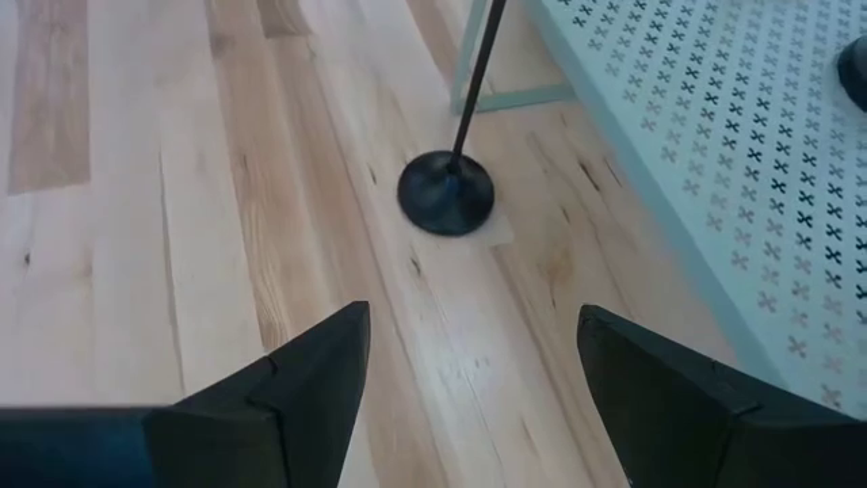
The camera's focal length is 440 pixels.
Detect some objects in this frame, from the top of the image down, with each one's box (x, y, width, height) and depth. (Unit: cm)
- black stand: [398, 0, 107, 236], 29.0 cm
- light blue metal table: [480, 0, 387, 418], 18.7 cm

